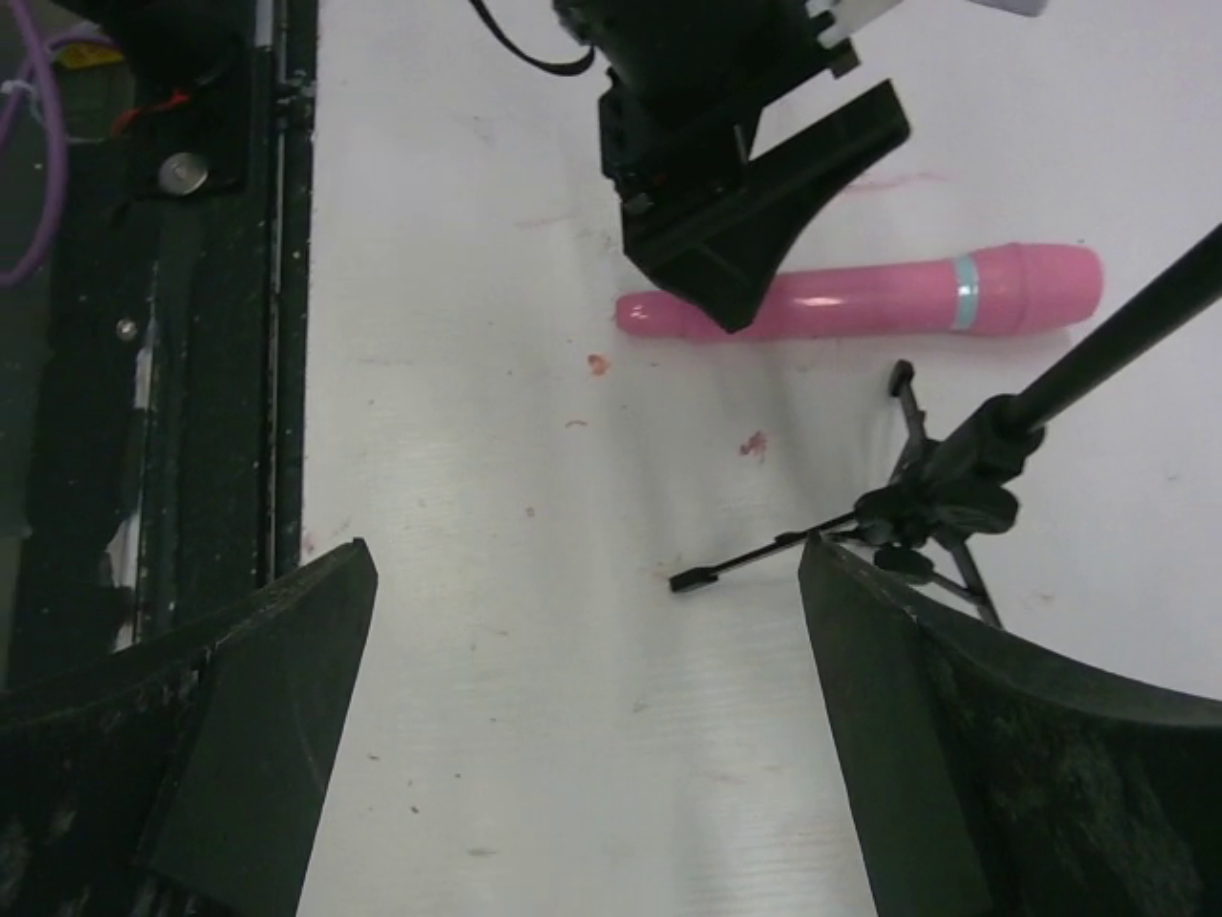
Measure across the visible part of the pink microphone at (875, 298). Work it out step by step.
Physical size ~ 23.5 cm
Opposite edges: (617, 316), (1102, 283)
Size in pixels = sqrt((1102 - 617)**2 + (316 - 283)**2) = 486 px
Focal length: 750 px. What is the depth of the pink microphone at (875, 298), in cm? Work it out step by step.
Depth = focal length * physical size / size in pixels = 750 * 23.5 / 486 = 36.3 cm
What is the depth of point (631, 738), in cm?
34.2
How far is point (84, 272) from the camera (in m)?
0.43
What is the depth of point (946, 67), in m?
0.45
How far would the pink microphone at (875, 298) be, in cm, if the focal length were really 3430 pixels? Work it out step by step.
Depth = focal length * physical size / size in pixels = 3430 * 23.5 / 486 = 165.9 cm
